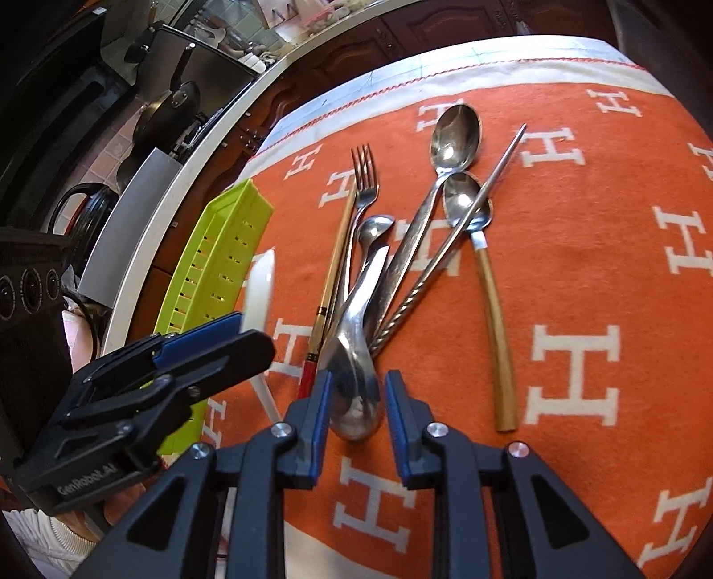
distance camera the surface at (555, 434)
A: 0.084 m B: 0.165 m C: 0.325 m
A

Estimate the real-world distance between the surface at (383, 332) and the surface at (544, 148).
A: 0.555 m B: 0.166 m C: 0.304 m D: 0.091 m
B

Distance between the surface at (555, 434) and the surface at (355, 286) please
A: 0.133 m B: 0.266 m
A

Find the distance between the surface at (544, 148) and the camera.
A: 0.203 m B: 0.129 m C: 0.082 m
B

